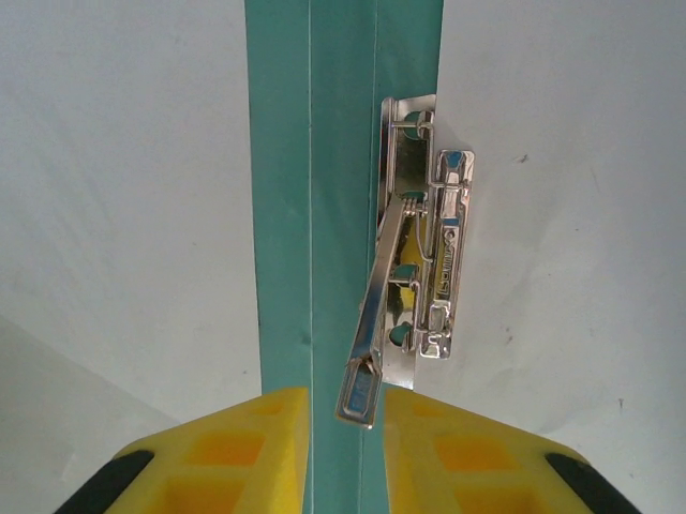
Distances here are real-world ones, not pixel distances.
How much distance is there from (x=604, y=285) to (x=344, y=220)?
8.6 cm

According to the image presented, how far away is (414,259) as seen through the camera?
13.5 cm

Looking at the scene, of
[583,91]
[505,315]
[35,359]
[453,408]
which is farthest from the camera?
[35,359]

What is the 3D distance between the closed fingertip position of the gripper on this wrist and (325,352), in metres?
0.058

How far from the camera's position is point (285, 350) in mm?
153

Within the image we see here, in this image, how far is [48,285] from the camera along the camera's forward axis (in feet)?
0.521

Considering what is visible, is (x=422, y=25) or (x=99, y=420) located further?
(x=99, y=420)

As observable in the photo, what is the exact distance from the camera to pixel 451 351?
0.480 feet

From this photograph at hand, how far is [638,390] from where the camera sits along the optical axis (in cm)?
14.2

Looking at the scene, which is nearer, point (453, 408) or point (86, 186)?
point (453, 408)

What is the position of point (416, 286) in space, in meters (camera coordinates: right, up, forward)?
(0.024, -0.009, 0.137)

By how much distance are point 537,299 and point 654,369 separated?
4.7 centimetres

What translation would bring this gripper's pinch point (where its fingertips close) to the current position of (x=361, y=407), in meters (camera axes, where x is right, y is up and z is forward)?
(0.003, 0.000, 0.001)

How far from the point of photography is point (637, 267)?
0.131 meters

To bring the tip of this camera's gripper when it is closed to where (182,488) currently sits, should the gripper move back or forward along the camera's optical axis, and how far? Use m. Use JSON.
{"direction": "back", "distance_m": 0.035}

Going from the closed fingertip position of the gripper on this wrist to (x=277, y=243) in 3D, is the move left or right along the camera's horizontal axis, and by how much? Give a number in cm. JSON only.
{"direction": "left", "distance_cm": 2.3}

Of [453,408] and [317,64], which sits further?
[317,64]

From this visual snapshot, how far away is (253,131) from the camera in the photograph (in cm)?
13.3

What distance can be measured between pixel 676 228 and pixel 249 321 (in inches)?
5.56

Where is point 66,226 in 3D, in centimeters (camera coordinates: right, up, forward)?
(-9.9, 1.1, 15.1)

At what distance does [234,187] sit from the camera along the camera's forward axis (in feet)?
0.456

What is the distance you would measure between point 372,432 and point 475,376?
0.044m

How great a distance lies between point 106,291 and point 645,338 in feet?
0.621

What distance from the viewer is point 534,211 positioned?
0.427 feet

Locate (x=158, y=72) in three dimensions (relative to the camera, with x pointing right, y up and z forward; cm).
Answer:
(-5.8, 5.8, 13.2)

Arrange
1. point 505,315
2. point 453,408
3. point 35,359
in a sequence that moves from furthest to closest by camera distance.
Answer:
point 35,359
point 505,315
point 453,408

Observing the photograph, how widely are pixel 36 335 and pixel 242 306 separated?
3.48 inches
